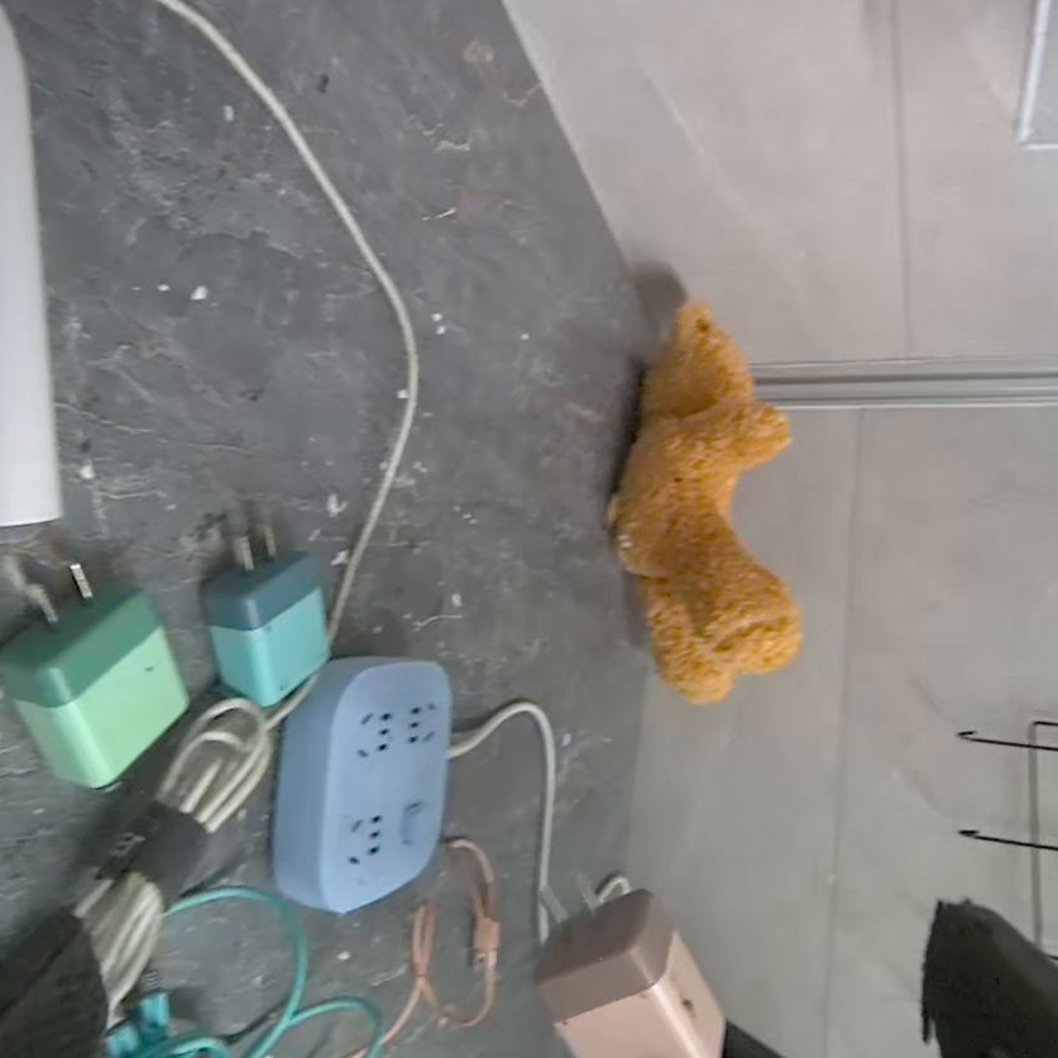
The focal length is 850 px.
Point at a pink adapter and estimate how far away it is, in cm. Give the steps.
Location: (628, 994)
Opposite edges: (563, 1040), (698, 966)
Span in the image = sqrt((698 - 563)**2 + (1040 - 966)**2) = 154 px
Actual span ~ 4.4 cm
Depth = focal length * actual span / span in the image = 850 * 4.4 / 154 = 24.3 cm
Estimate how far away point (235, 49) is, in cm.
33.3
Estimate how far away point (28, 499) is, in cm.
24.0
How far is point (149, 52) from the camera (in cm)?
29.7
